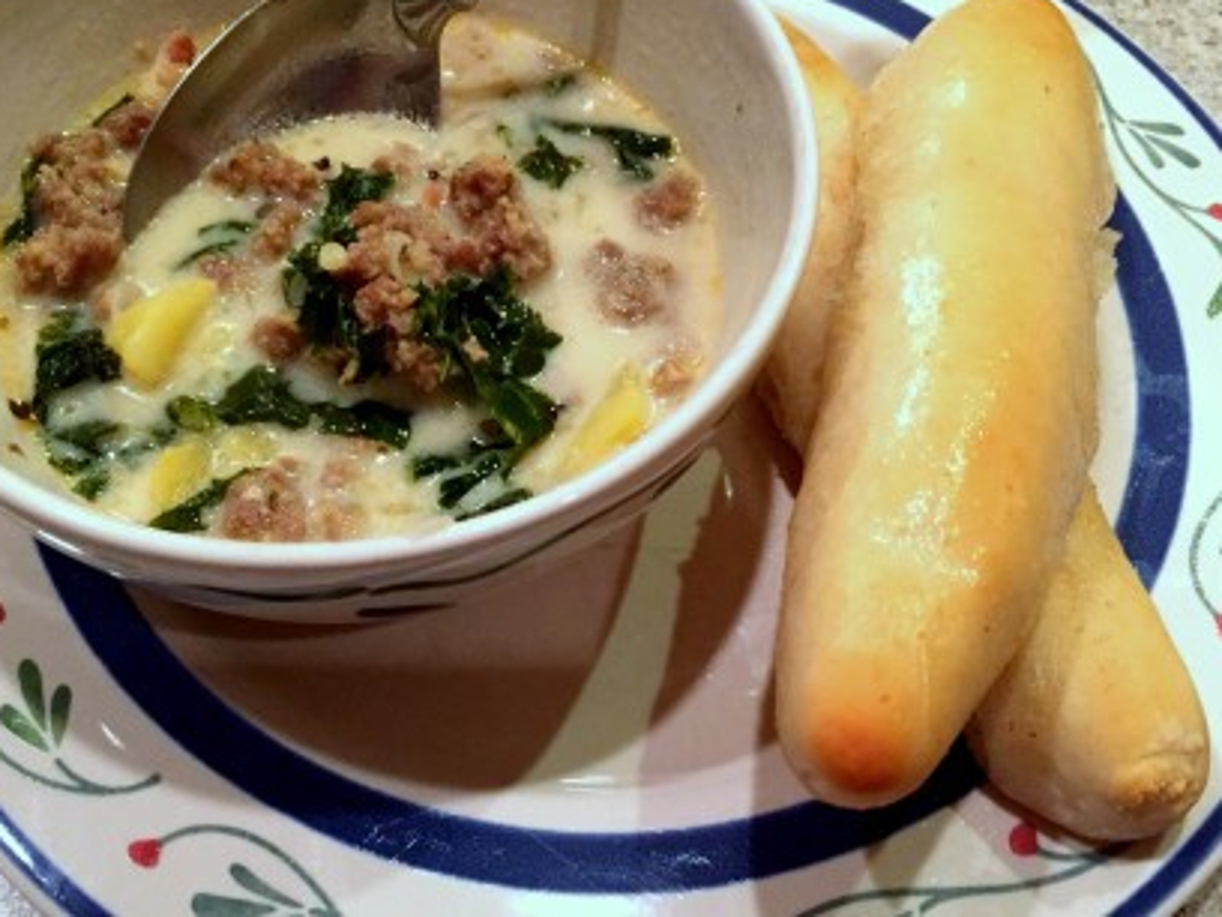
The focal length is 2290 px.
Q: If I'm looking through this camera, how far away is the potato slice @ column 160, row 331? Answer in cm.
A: The camera is 42.7 cm from the potato slice @ column 160, row 331.
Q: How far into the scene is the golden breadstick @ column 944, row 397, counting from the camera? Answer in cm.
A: The depth is 39.8 cm.
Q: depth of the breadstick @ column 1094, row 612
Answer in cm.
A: Its depth is about 40.0 cm.
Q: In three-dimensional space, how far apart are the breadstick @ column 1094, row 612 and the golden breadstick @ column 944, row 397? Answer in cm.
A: Estimated: 4.6 cm.
